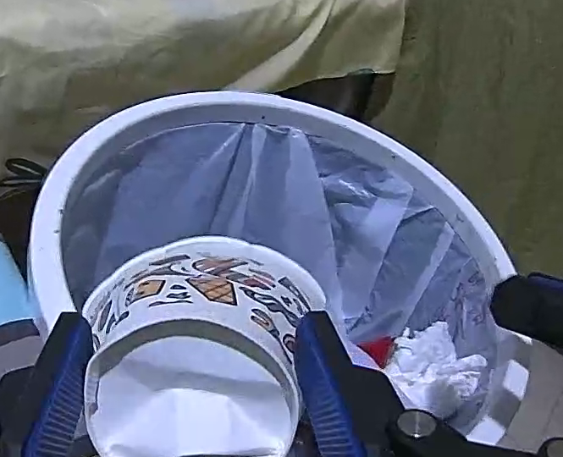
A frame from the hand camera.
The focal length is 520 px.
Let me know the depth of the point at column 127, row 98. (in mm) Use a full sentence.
Relative to the camera, the point at column 127, row 98 sits at a depth of 577 millimetres.
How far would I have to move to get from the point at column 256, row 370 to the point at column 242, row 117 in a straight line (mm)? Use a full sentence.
The 3D distance between the point at column 256, row 370 and the point at column 242, row 117 comes to 224 millimetres.
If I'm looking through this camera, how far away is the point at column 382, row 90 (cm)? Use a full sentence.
The range from the camera to the point at column 382, row 90 is 102.6 centimetres.
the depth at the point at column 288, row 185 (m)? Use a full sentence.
In camera coordinates, the point at column 288, row 185 has a depth of 0.333 metres.
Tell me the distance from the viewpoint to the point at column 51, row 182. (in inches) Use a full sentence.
Looking through the camera, the point at column 51, row 182 is about 8.2 inches away.
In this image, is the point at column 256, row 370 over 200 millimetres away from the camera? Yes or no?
No
